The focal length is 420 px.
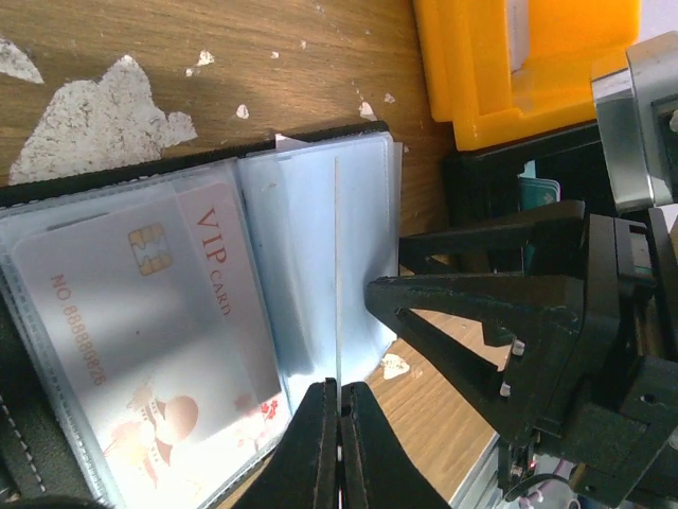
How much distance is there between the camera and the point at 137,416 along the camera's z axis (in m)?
0.102

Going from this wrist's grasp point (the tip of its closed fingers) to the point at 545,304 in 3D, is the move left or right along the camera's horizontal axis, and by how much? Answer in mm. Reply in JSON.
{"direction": "right", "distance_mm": 60}

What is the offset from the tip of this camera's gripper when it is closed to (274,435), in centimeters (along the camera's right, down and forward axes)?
(-2.2, 2.6, 4.5)

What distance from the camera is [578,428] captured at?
12.3 centimetres

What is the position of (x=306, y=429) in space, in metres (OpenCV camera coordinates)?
(-0.005, 0.029, 0.070)

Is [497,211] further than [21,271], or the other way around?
[497,211]

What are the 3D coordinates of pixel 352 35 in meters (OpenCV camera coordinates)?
(0.006, -0.090, 0.167)

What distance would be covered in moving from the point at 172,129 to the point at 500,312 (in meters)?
0.111

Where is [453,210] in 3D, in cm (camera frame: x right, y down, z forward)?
(6.7, -2.8, 24.1)

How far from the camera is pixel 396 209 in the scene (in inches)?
7.04

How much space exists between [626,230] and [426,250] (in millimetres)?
78

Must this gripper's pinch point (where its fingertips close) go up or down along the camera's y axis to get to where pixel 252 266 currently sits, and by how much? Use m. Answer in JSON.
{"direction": "up", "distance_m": 0.032}

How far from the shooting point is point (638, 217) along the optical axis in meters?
0.165

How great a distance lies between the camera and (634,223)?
0.156m

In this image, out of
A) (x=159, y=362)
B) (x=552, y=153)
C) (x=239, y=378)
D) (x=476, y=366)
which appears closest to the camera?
(x=159, y=362)

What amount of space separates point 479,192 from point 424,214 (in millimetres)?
34

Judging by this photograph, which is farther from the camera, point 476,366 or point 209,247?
point 476,366

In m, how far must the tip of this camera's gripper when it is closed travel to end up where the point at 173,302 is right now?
0.050

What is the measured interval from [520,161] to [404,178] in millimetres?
55

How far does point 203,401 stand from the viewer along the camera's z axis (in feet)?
0.384

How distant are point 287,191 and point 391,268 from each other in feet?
0.221

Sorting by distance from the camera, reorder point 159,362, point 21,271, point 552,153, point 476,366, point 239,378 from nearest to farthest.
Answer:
1. point 21,271
2. point 159,362
3. point 239,378
4. point 476,366
5. point 552,153

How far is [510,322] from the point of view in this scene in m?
0.131

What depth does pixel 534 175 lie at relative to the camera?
209 millimetres

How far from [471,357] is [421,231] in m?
0.082

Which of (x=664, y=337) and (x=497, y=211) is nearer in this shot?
(x=664, y=337)

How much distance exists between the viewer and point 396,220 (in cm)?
18.0
